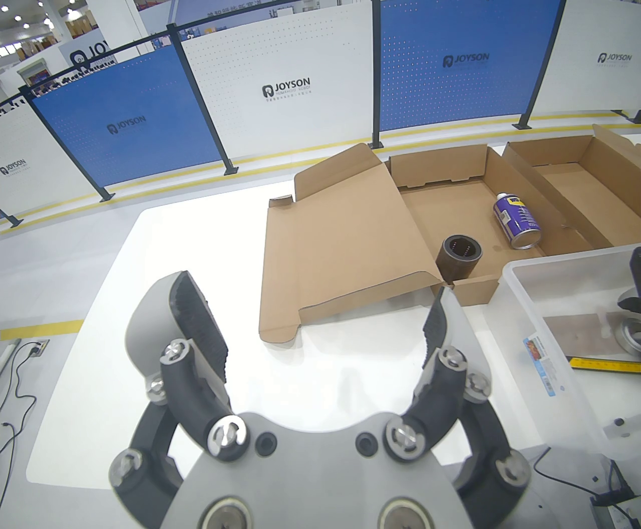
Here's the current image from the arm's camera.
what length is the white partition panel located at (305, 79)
about 141.5 centimeters
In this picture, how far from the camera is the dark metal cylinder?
about 34.1 centimeters
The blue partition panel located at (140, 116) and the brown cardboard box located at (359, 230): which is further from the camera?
the blue partition panel
